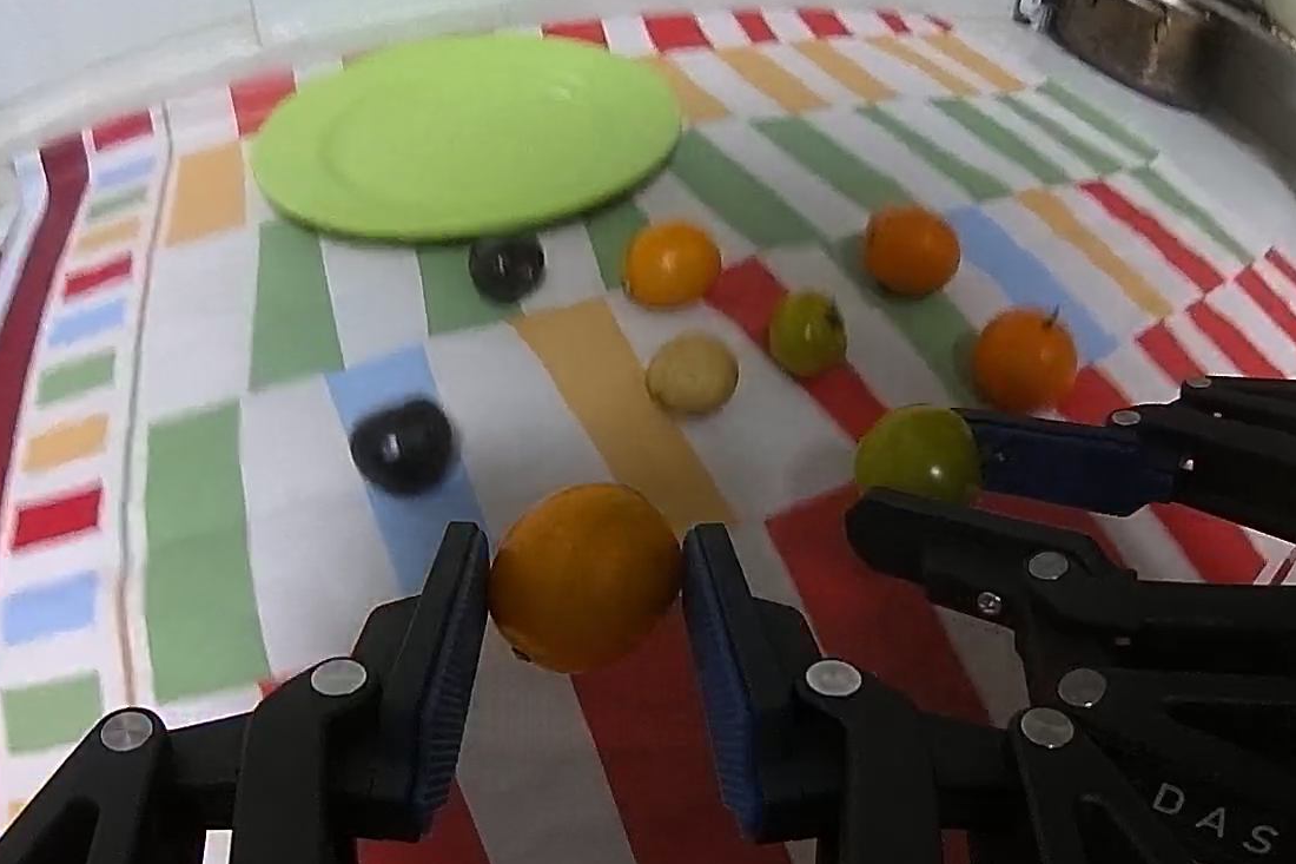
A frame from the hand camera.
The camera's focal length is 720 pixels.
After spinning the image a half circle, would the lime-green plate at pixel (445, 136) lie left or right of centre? right
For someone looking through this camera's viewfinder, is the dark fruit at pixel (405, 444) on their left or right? left
